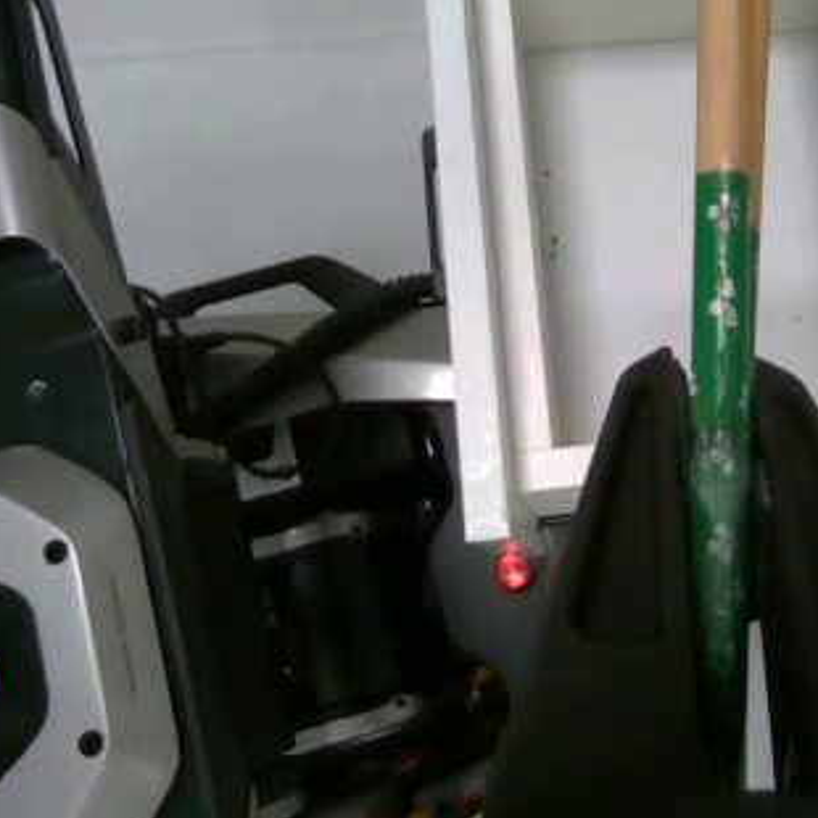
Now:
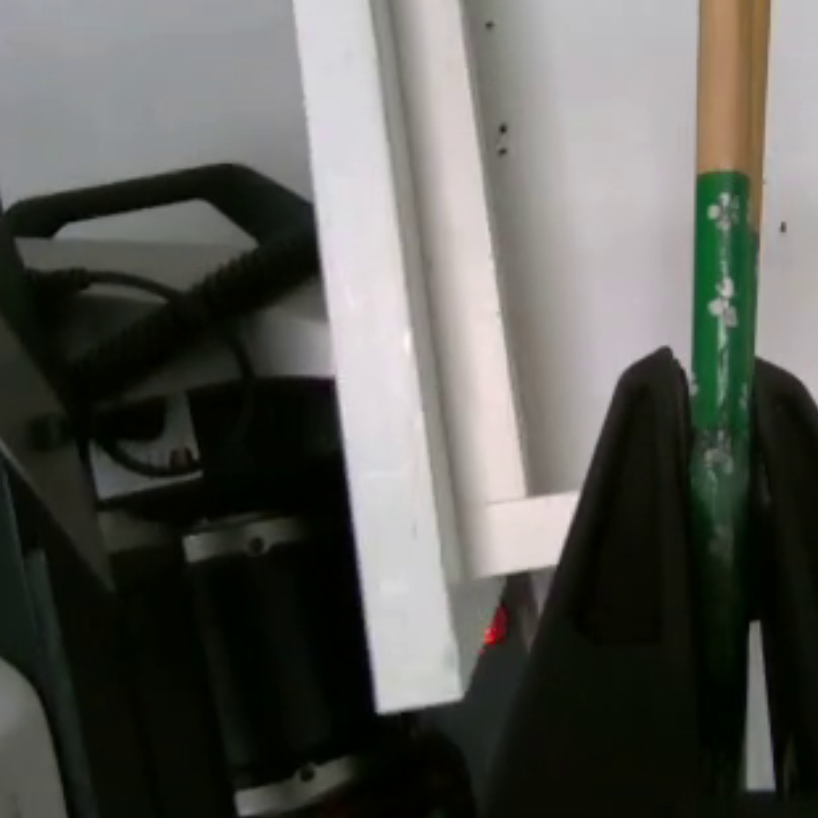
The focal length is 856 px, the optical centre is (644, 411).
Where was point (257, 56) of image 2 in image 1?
[353, 171]
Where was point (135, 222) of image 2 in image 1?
[260, 296]
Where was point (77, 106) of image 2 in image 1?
[212, 210]
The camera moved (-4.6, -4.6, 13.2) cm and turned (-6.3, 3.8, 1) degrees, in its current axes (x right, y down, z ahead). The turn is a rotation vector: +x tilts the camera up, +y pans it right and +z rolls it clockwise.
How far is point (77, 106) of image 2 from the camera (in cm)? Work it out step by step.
Same point in image 1: (212, 210)
Lens distortion: small
Without the rotation = (212, 210) rotated by (6.3, -3.8, -1) degrees = (118, 107)
Shift in x = 118 - 77 = 41 px
Pixels from centre = 118 - 644 = -526 px
Depth = (focal length × move right - pixels from centre × move ahead) / shift = (856 × (-4.6) - (-526) × 13.2) / 41 = (-3937.6 - (-6943.2)) / 41 = 3005.6 / 41 = 73.3 cm
